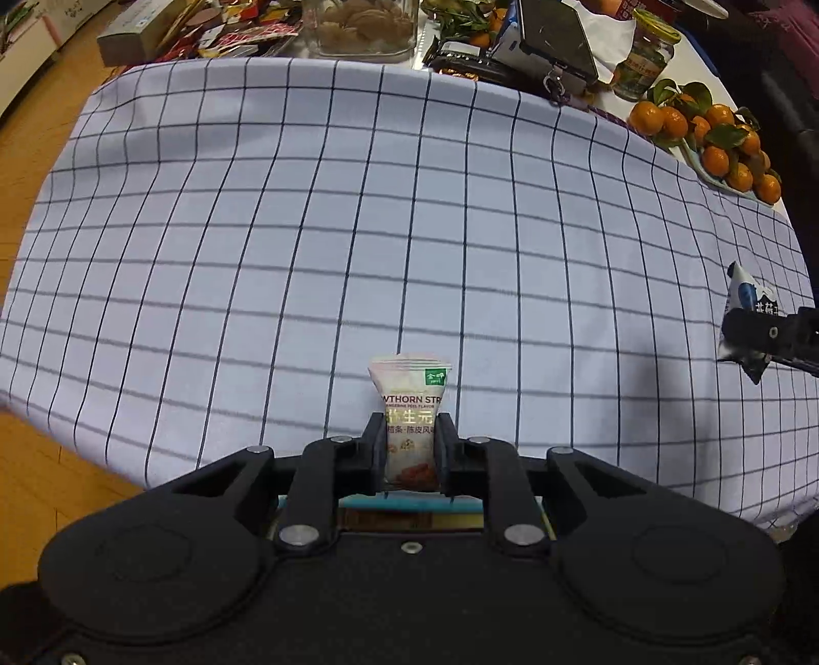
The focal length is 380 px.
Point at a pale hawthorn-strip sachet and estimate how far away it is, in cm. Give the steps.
Pixel: (410, 408)
Edge pixels: (399, 487), (410, 355)
Size in pixels = √((410 - 399)² + (487 - 355)²) = 132 px
True size ≈ 5.6 cm
Distance = focal length × true size / size in pixels = 380 × 5.6 / 132 = 16.1 cm
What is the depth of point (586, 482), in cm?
7.7
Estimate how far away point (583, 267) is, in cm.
28.2
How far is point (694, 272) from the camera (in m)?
0.294
